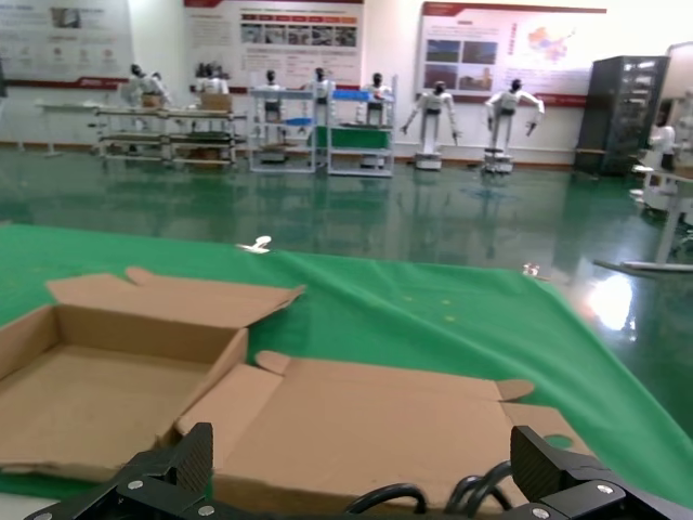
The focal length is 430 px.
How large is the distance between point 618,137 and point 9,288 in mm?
6373

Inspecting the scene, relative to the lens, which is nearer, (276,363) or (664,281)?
(276,363)

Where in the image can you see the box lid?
[369,417]

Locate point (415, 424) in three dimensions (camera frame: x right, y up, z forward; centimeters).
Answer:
(6.3, -15.3, 39.9)

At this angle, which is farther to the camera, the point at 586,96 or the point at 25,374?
the point at 586,96

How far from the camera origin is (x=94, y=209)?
3930 mm

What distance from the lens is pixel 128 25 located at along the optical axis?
18.361 feet

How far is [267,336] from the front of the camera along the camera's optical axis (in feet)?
1.862

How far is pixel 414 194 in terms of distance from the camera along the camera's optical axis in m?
4.829

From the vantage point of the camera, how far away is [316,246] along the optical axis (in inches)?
132.34

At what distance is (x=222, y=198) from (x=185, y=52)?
2820 millimetres

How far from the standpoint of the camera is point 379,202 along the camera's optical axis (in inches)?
178.81

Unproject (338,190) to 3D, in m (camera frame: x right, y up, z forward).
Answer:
(-0.116, 0.826, 4.905)

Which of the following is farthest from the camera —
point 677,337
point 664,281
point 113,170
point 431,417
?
point 113,170

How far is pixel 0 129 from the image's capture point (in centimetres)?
603.9

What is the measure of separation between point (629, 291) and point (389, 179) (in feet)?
10.740

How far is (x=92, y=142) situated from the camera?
6133 millimetres

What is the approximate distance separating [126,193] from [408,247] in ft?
10.288
